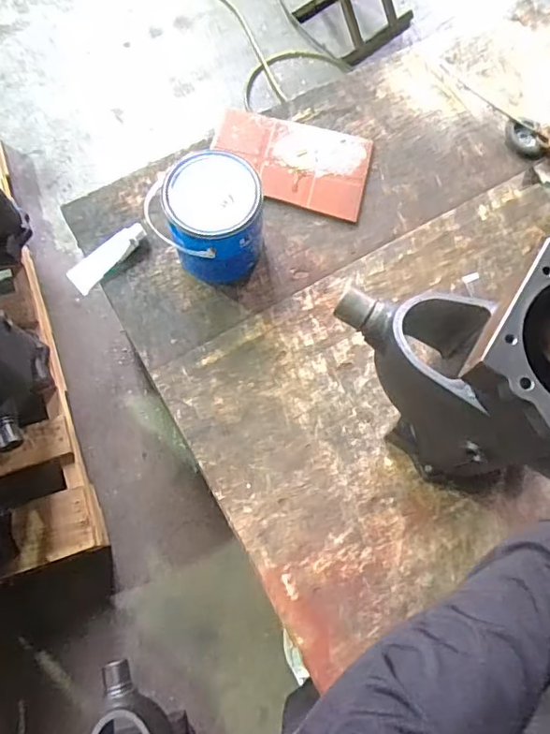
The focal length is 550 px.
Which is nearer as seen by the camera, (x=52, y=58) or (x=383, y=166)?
(x=383, y=166)

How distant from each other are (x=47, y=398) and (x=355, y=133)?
2.834 feet

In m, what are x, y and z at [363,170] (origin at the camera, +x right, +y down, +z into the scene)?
(0.165, -0.366, 1.028)

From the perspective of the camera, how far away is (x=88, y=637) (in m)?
1.263

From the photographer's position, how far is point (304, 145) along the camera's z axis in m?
1.029

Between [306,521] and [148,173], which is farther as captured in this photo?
[148,173]

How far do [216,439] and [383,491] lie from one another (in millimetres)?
280

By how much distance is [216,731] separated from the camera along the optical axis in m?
1.207

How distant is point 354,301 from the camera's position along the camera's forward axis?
2.372ft

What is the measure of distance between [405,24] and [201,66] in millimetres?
680

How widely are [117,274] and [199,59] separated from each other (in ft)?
3.497

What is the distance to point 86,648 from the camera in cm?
125.7

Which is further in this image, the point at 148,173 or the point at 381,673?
the point at 148,173

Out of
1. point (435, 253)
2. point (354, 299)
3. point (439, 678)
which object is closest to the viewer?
point (439, 678)

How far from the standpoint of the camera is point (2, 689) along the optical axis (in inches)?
48.63

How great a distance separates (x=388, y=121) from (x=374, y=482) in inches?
27.30

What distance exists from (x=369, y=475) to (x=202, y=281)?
1.398ft

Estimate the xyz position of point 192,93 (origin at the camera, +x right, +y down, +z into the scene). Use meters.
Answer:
(-0.248, -0.821, 1.654)

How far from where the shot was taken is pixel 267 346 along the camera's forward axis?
932 millimetres

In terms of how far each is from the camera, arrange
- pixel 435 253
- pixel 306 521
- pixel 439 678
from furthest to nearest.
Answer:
pixel 435 253
pixel 306 521
pixel 439 678

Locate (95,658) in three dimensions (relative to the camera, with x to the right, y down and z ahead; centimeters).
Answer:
(-40.7, 66.3, 125.3)

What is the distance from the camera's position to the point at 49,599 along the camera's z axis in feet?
4.163

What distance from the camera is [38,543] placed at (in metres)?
1.180
